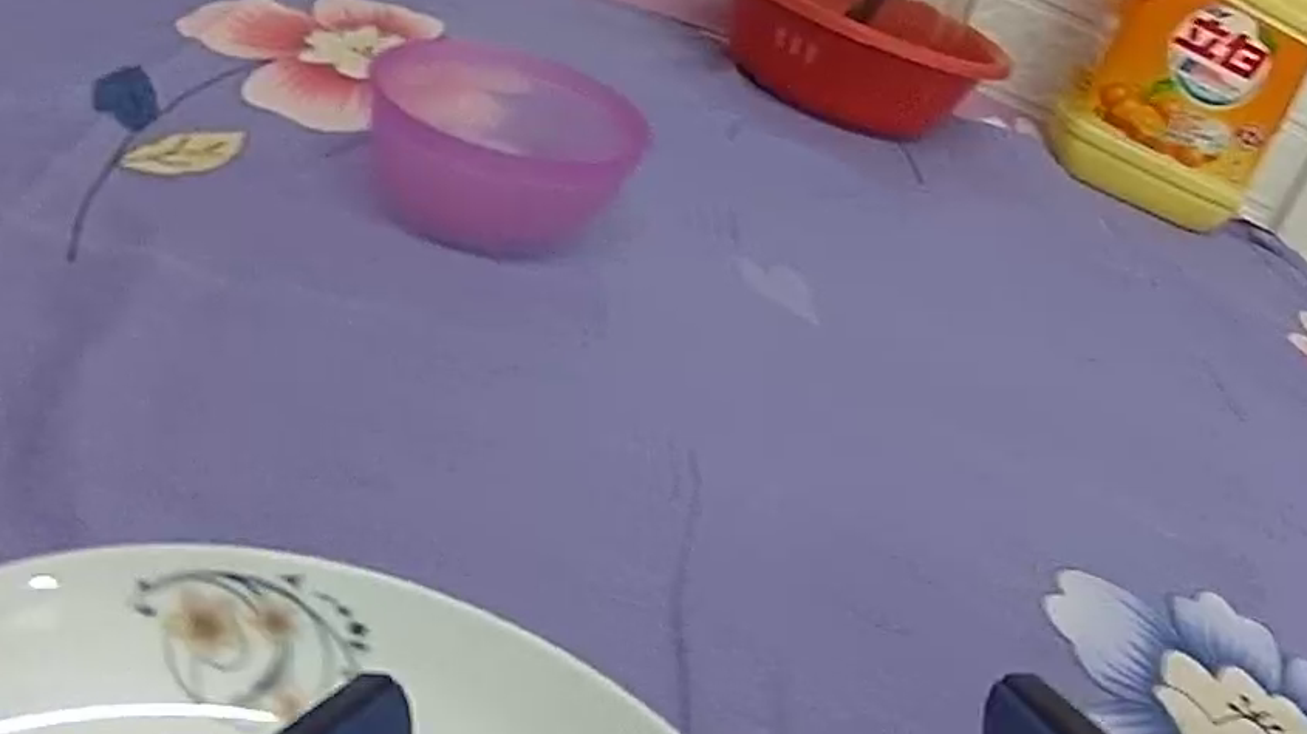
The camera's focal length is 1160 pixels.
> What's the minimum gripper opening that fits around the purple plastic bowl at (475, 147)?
8.2 cm
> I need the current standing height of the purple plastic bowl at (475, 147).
4.3 cm
